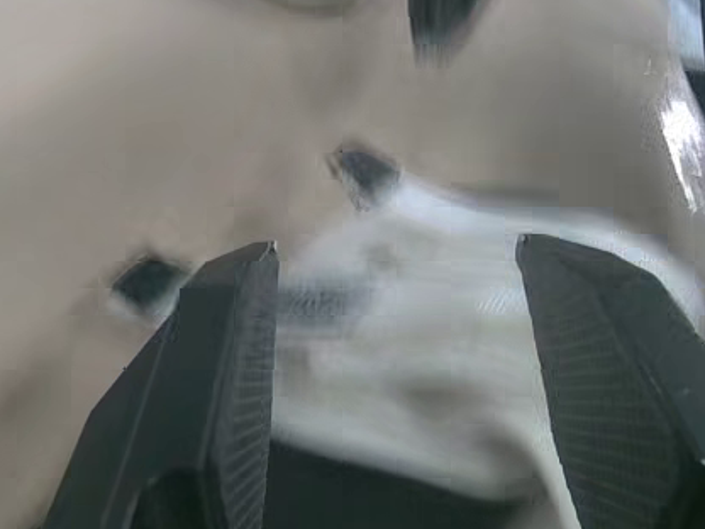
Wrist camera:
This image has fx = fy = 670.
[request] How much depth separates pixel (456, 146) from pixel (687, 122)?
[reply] 56 mm
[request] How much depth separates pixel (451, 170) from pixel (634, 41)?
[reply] 135 mm
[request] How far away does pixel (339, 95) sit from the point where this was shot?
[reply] 324 mm
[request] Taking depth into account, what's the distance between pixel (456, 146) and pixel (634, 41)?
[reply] 202 mm
